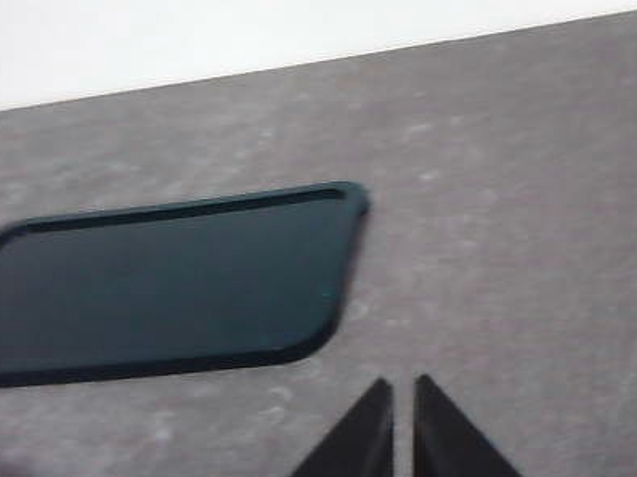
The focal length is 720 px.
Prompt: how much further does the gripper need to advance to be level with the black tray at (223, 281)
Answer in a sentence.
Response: The black tray at (223, 281) lies ahead of the gripper tips, along the gripper axis, by 10.0 inches.

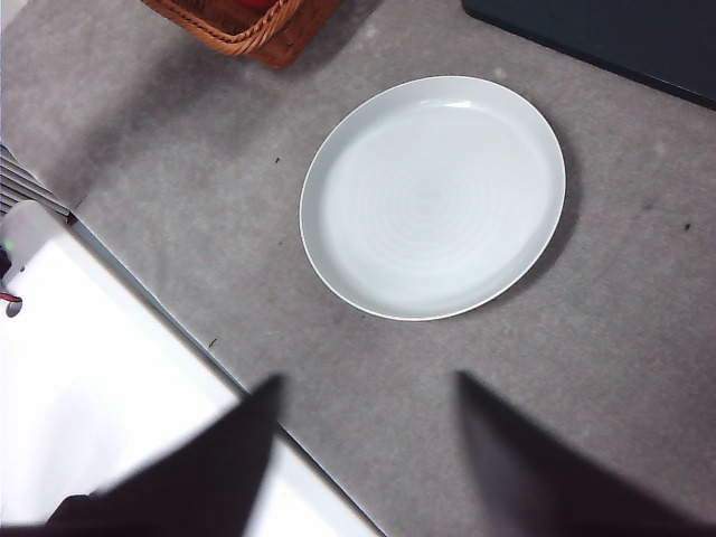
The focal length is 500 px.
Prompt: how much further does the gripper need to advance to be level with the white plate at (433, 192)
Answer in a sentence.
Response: The white plate at (433, 192) lies ahead of the gripper tips, along the gripper axis, by 9.9 inches.

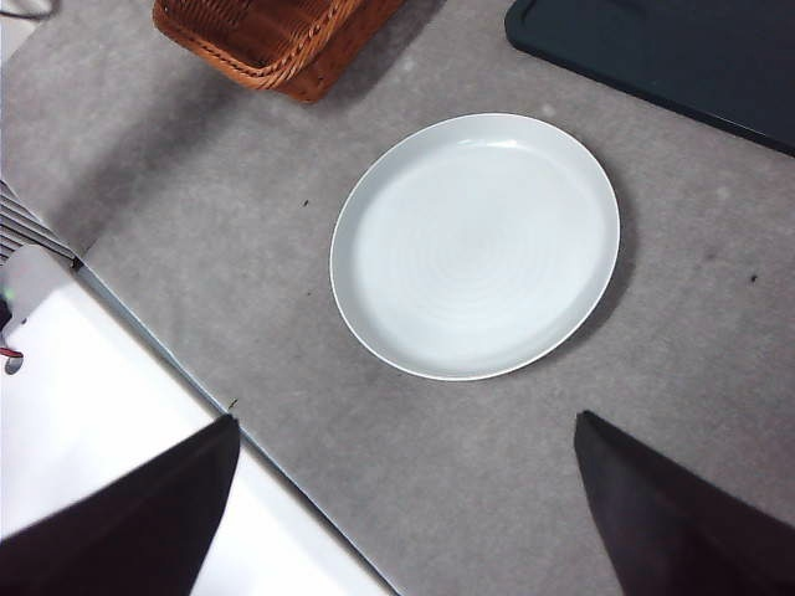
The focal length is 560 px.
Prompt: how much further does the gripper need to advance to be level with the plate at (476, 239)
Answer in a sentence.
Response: The plate at (476, 239) lies ahead of the gripper tips, along the gripper axis, by 9.9 inches.

